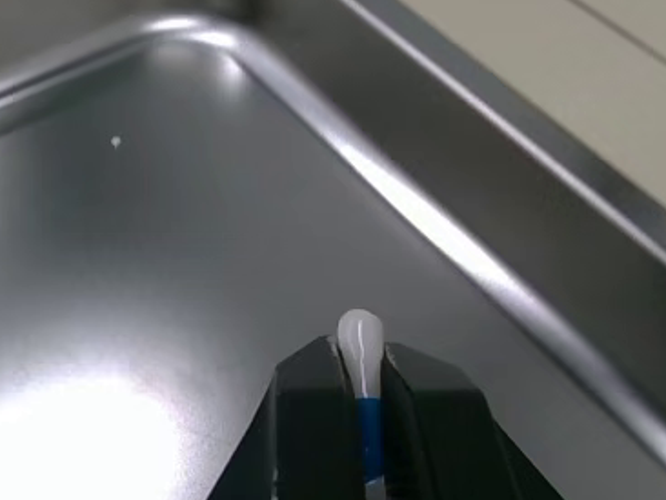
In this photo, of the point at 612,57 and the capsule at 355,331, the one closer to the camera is the capsule at 355,331.
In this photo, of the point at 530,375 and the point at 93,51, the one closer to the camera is the point at 530,375.
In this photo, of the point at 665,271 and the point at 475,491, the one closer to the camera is the point at 475,491.
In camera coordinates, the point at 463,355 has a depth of 14.4 cm.
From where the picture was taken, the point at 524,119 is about 15.5 cm away.
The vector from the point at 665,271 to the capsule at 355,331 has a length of 6.7 cm.
